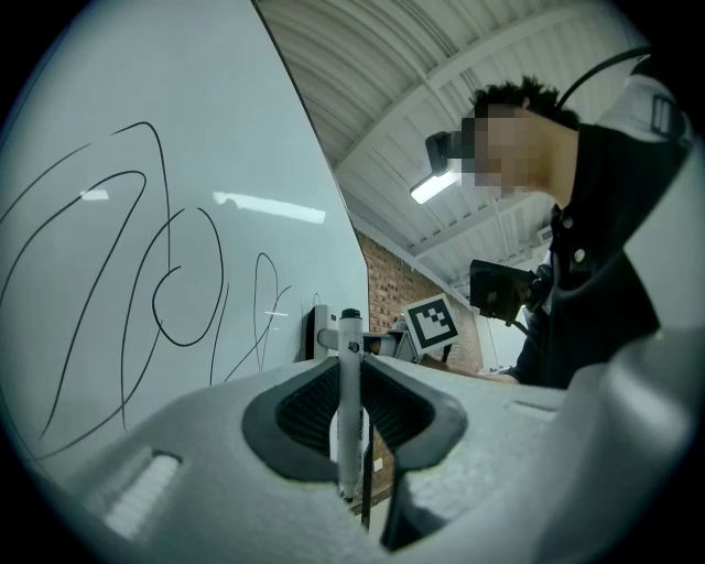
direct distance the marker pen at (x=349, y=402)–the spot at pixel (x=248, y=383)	6.6 cm
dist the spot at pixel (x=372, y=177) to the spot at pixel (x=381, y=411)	223.0 cm
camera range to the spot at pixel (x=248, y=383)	6.5 cm
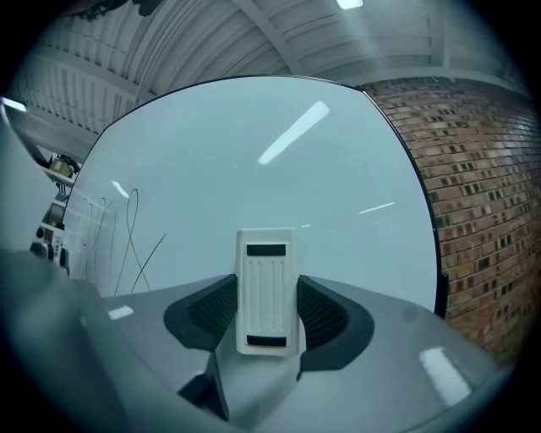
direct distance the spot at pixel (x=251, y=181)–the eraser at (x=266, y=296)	12.6 cm
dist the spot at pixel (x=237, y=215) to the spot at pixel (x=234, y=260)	4.9 cm
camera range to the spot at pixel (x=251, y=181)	15.6 cm
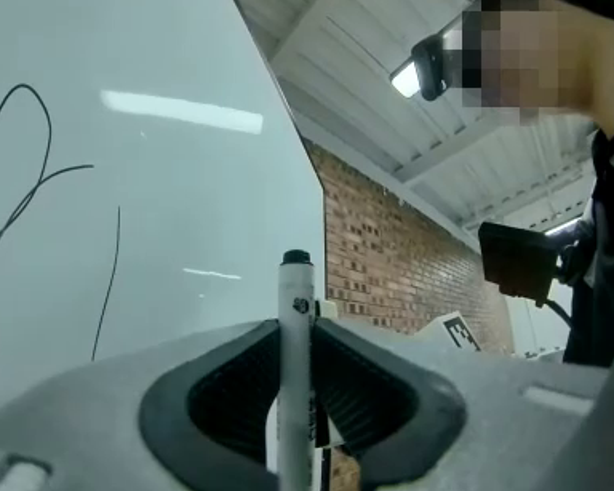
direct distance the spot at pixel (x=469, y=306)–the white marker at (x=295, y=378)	368.4 cm
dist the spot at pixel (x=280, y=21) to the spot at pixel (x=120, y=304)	206.1 cm
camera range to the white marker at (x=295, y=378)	10.7 cm
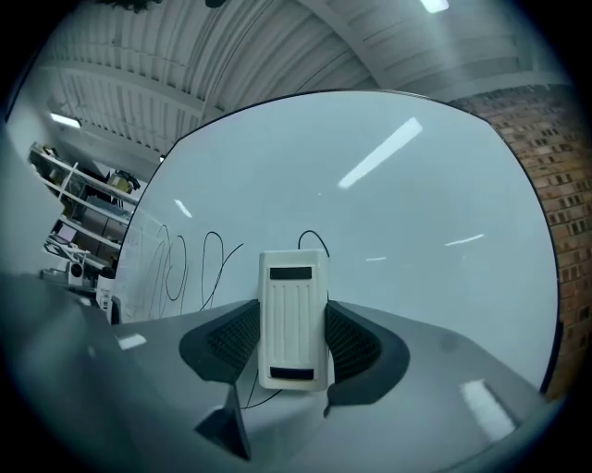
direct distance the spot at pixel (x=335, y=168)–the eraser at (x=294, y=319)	16.9 cm
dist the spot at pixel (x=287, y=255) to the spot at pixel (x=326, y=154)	15.6 cm
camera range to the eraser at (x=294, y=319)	8.8 cm
